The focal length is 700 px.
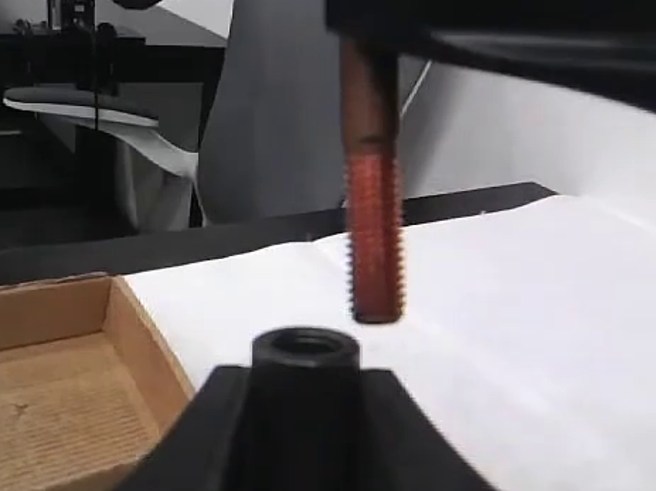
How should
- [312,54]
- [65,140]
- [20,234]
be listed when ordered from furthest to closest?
1. [65,140]
2. [20,234]
3. [312,54]

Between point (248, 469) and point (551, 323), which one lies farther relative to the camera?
point (551, 323)

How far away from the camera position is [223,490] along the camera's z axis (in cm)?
8.5

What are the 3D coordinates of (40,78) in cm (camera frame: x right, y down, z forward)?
(-49.6, -28.8, 118.5)

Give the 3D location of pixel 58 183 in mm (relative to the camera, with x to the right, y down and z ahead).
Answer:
(-846, -196, 2165)

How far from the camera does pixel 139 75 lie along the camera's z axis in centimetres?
128.5

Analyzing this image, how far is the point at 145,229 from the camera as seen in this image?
1989mm

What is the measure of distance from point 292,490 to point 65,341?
363 millimetres

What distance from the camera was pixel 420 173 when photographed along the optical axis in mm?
1053

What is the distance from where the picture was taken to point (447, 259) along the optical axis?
634 millimetres

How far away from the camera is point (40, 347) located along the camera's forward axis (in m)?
0.42

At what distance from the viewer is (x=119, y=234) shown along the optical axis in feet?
6.77

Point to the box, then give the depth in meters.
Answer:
[146, 348], 0.393 meters

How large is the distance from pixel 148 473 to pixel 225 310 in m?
0.42

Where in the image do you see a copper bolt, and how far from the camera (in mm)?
(376, 255), 101 mm

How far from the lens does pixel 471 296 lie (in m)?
0.58

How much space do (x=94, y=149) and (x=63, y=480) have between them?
199.4cm

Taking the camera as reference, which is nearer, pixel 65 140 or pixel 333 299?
pixel 333 299

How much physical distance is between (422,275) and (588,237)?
0.23 m

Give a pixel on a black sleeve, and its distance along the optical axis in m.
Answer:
(302, 466), 0.105 m
